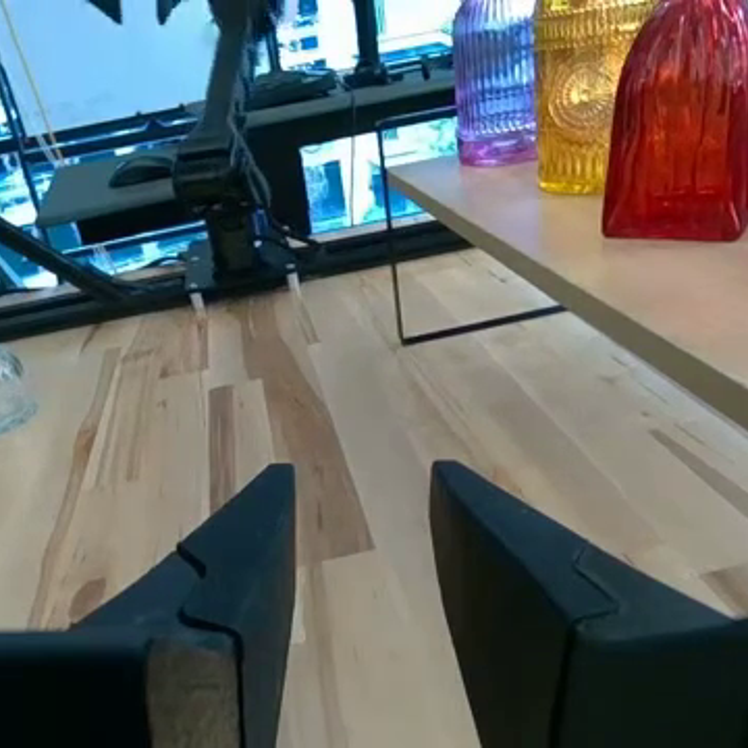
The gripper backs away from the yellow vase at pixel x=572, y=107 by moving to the left.
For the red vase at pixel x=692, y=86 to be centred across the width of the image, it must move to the left.
